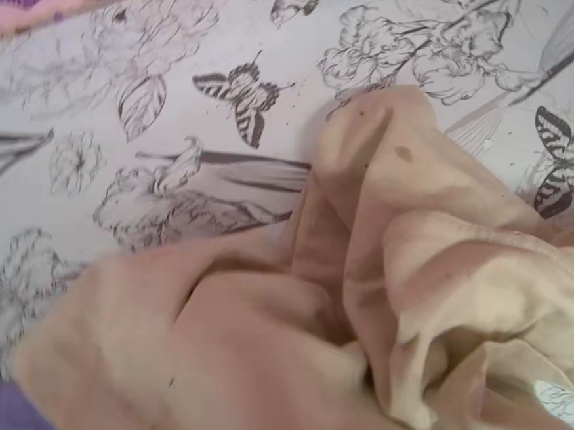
How far is the spot at pixel (209,17) away from the spot at pixel (20,284)? In centimeters, please. Roughly is fine. Write numbers in words. -> Twenty-nine centimetres.
At what distance from the camera does the spot at pixel (10,248) appear? In centimeters, please. Roughly is fine. Write numbers in words. -> Thirty-eight centimetres.
What distance separates the spot at pixel (54,99) from the camera? In centimeters, please. Roughly is fine. Write numbers in words. -> Forty-three centimetres.
From where this photo was taken, how far away is the spot at pixel (61,53)? In centimeters, please. Roughly is fine. Write numbers in words. -> Forty-five centimetres.
Estimate the distance from the camera to the spot at pixel (462,299). In centimeters, please. Roughly is fine. Write numbers in words. -> Seventeen centimetres.
Report the depth value at the spot at pixel (20,284). In centimeters, please. Roughly is fine. Write numbers in words. -> Thirty-six centimetres.
How much distance separates the camera from the spot at pixel (209,17)? In centimeters, please. Roughly is fine. Write numbers in words. -> Forty-four centimetres.
